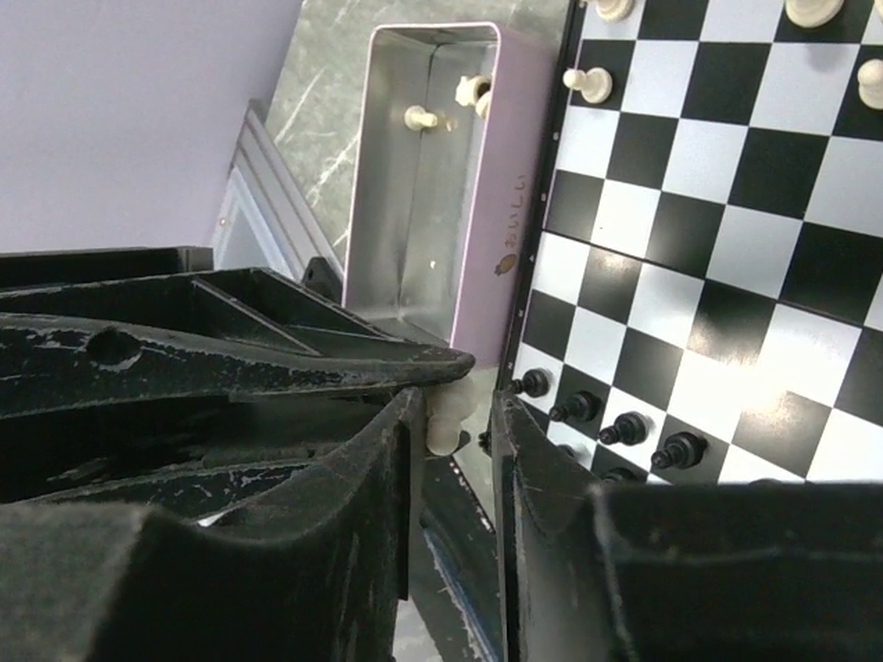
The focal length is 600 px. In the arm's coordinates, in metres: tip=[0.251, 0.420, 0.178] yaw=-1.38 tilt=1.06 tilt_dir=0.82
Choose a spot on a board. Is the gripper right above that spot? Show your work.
Board: at (794, 297)
Spot straight below the gripper: (732, 349)
Gap right in the picture ≈ 0.024 m
Gap up in the picture ≈ 0.023 m
Picture right, in the arm's axes = (cos(yaw), sin(yaw)) = (cos(-1.38), sin(-1.38)) = (0.190, -0.982)
Picture up, in the arm's axes = (-sin(yaw), cos(yaw)) = (0.982, 0.190)
Move = gap right × picture right + gap up × picture up = 0.024 × (0.190, -0.982) + 0.023 × (0.982, 0.190) = (0.027, -0.019) m
Target = tip + move = (0.251, 0.420) + (0.027, -0.019) = (0.278, 0.401) m
Length of the move = √(0.027² + (-0.019)²) = 0.033 m
Lined up (within 0.02 m)? 0.033 ≥ 0.02, so no
